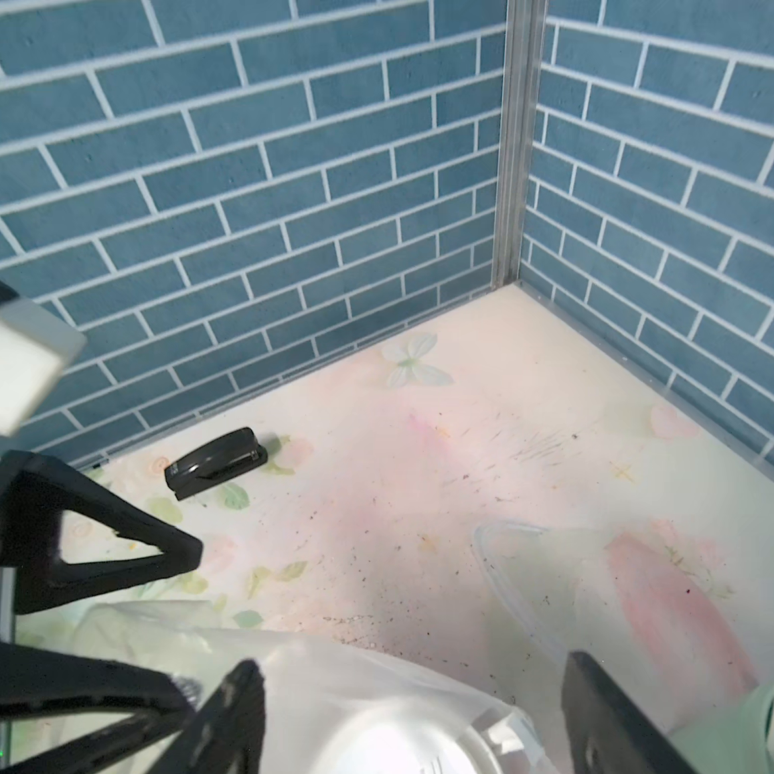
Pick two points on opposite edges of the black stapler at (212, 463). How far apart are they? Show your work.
Actual size ≈ 10.4 cm
Opposite edges: (167, 483), (259, 443)
Size in pixels = sqrt((259 - 167)^2 + (483 - 443)^2) = 100 px
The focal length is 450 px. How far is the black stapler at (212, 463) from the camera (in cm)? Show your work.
Depth = focal length * actual size / size in pixels = 450 * 10.4 / 100 = 46.8 cm
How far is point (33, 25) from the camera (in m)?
0.347
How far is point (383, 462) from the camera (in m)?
0.515
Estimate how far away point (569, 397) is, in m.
0.555
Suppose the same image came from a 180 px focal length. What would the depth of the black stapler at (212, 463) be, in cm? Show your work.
Depth = focal length * actual size / size in pixels = 180 * 10.4 / 100 = 18.7 cm
